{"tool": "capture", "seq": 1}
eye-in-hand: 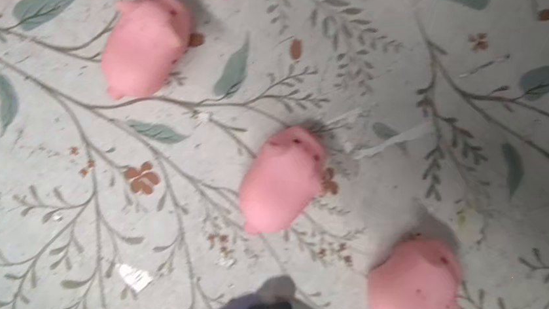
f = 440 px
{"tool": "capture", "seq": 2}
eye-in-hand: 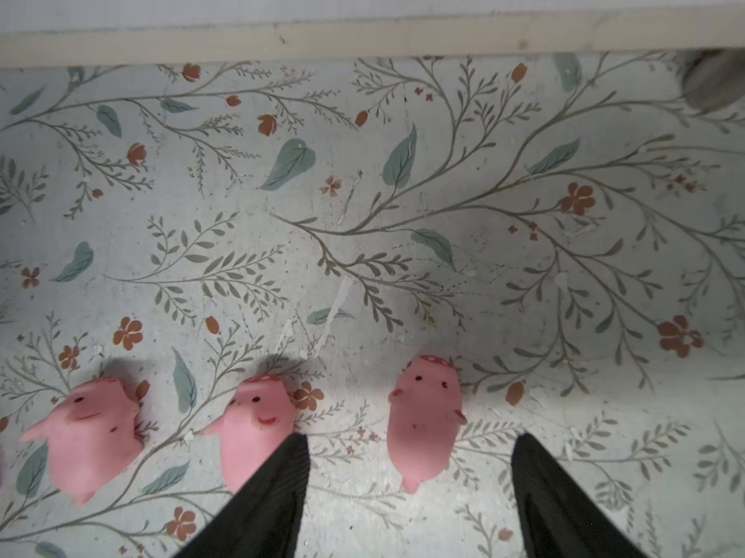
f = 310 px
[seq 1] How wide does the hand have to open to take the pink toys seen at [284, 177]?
3.0 centimetres
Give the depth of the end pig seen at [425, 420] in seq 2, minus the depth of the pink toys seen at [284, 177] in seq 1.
-6.2 centimetres
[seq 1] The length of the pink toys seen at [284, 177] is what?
4.6 centimetres
